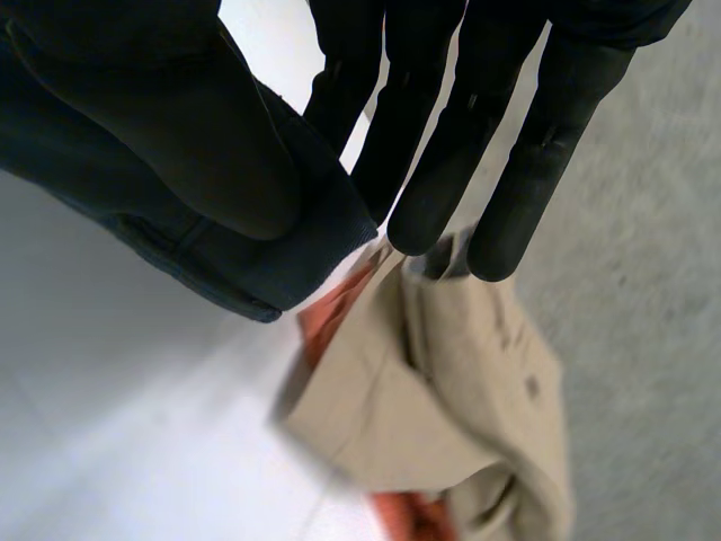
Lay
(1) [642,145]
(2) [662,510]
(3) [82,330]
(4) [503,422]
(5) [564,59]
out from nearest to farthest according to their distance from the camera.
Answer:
(5) [564,59] → (3) [82,330] → (4) [503,422] → (1) [642,145] → (2) [662,510]

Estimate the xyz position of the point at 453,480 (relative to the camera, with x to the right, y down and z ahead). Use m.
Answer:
(0.053, 0.117, 0.241)

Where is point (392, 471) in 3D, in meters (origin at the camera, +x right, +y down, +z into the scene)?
(0.019, 0.111, 0.239)

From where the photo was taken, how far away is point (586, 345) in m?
0.635

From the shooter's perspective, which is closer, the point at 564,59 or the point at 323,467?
the point at 564,59

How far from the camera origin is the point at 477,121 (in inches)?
4.97

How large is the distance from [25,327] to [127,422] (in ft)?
0.181

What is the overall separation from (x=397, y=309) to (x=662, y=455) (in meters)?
0.626

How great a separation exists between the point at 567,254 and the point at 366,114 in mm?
339

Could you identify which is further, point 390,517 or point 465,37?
point 390,517

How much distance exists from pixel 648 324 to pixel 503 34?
61.9 centimetres

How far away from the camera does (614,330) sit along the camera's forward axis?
613 millimetres

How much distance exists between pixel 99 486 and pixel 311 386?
3.89 inches

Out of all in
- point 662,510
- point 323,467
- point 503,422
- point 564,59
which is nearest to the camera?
point 564,59

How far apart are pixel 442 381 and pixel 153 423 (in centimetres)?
14.3

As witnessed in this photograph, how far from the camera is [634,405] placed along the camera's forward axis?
0.639 meters

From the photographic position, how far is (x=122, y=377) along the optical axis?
0.631 ft

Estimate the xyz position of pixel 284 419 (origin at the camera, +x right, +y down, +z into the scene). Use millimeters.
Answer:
(-43, 90, 262)

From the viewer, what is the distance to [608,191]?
0.558 metres

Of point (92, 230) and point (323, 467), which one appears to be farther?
point (323, 467)

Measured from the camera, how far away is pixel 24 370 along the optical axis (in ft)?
0.534

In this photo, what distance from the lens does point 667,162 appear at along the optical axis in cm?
52.6

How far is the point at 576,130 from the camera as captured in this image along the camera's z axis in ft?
0.375
